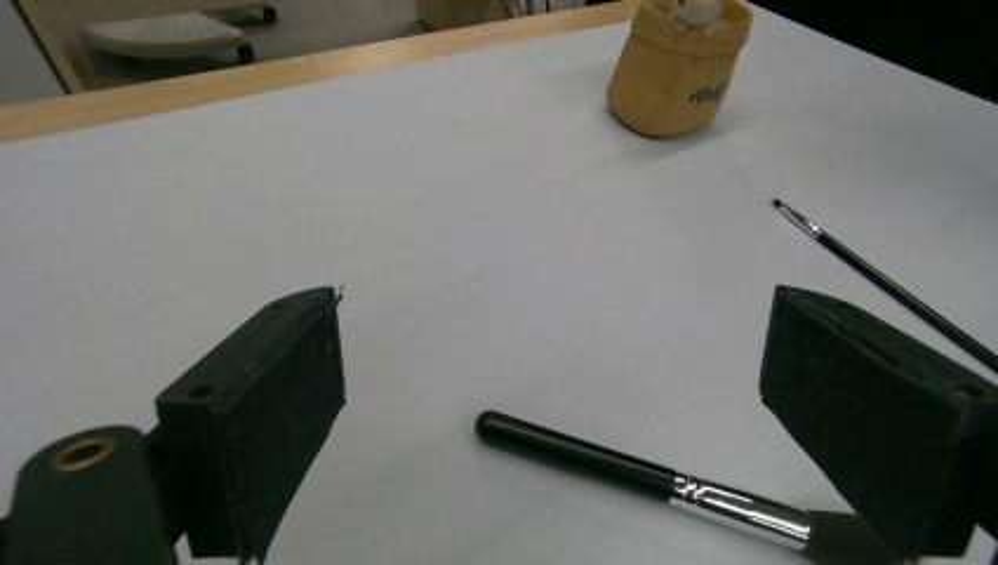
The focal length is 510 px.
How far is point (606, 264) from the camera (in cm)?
26.9
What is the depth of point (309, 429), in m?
0.081
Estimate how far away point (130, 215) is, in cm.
26.8
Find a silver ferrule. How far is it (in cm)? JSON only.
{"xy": [742, 512], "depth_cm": 17.9}
